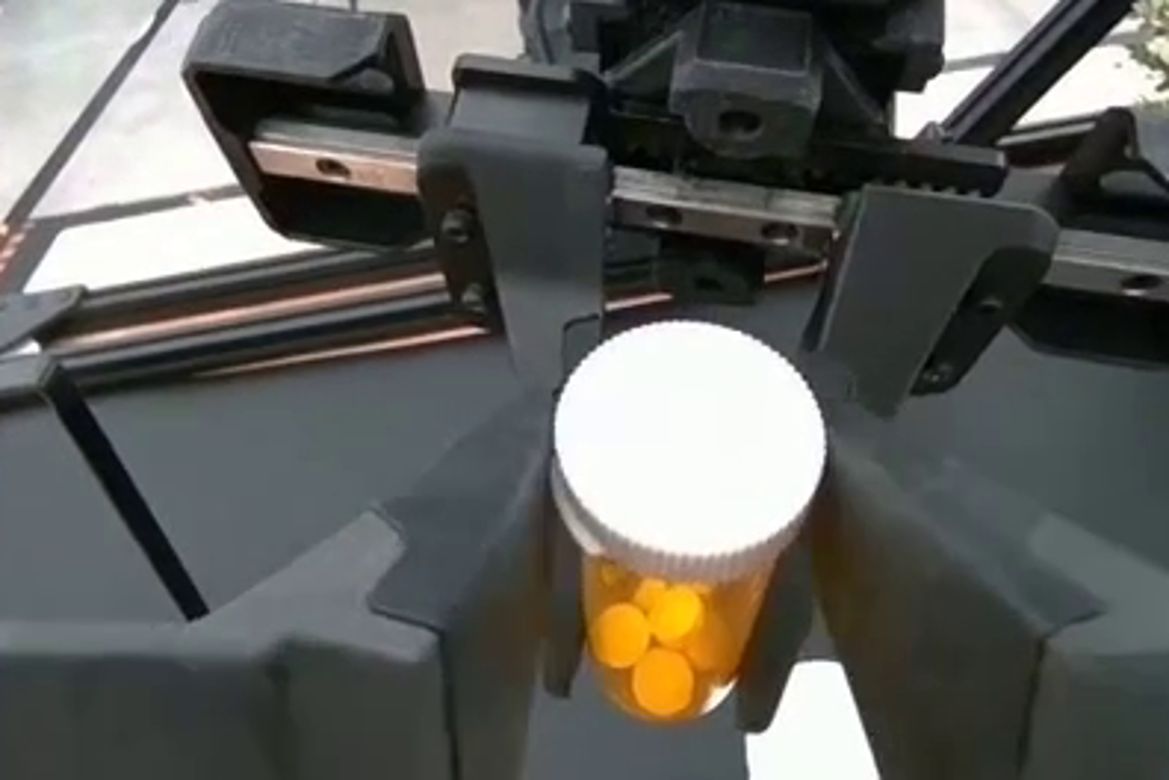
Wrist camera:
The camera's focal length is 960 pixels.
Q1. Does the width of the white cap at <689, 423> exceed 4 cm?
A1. no

